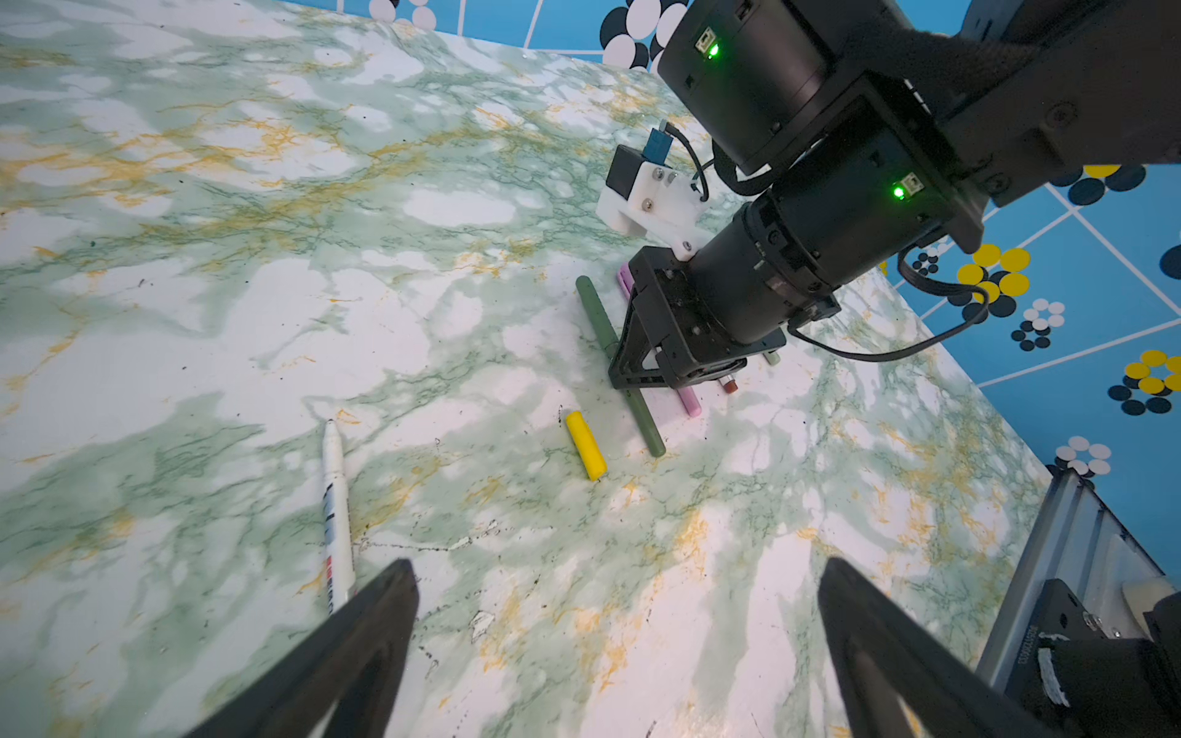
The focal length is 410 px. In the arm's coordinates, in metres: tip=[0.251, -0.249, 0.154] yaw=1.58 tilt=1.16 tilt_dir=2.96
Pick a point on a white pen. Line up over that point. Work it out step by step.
White pen: pixel (336, 505)
Spot straight below the gripper: (492, 635)
Offset right in the image: about -0.081 m
Offset up in the image: about 0.044 m
Image right, in the arm's axes = (cos(yaw), sin(yaw)) = (cos(1.58), sin(1.58)) = (-0.009, 1.000)
Image up, in the arm's axes = (-sin(yaw), cos(yaw)) = (-1.000, -0.009)
Move = offset right * image right + offset up * image up = -0.081 * (-0.009, 1.000) + 0.044 * (-1.000, -0.009) = (-0.043, -0.081) m
Goal = tip + move = (0.251, -0.249) + (-0.043, -0.081) = (0.208, -0.330) m
Distance to move = sqrt((-0.043)^2 + (-0.081)^2) = 0.092 m
Lined up already (within 0.02 m)? 0.092 >= 0.02, so no
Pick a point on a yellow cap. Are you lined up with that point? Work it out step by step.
Yellow cap: pixel (585, 444)
Spot straight below the gripper: (492, 635)
Offset right in the image: about 0.039 m
Offset up in the image: about 0.093 m
Image right, in the arm's axes = (cos(yaw), sin(yaw)) = (cos(1.58), sin(1.58)) = (-0.009, 1.000)
Image up, in the arm's axes = (-sin(yaw), cos(yaw)) = (-1.000, -0.009)
Move = offset right * image right + offset up * image up = 0.039 * (-0.009, 1.000) + 0.093 * (-1.000, -0.009) = (-0.093, 0.038) m
Goal = tip + move = (0.251, -0.249) + (-0.093, 0.038) = (0.158, -0.211) m
Distance to move = sqrt((-0.093)^2 + 0.038^2) = 0.100 m
Lined up (within 0.02 m)? 0.100 >= 0.02, so no
